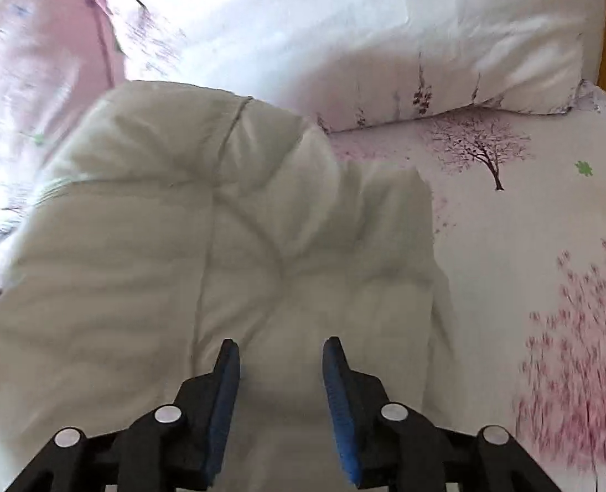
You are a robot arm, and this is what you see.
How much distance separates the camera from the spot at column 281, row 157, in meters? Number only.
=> 0.163
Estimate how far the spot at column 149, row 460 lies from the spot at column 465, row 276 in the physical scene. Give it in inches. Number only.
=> 8.6
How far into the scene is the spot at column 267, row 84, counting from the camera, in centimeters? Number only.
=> 29.1
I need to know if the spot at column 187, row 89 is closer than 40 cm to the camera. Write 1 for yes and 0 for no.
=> 1
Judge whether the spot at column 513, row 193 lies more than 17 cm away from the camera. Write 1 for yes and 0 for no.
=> 1
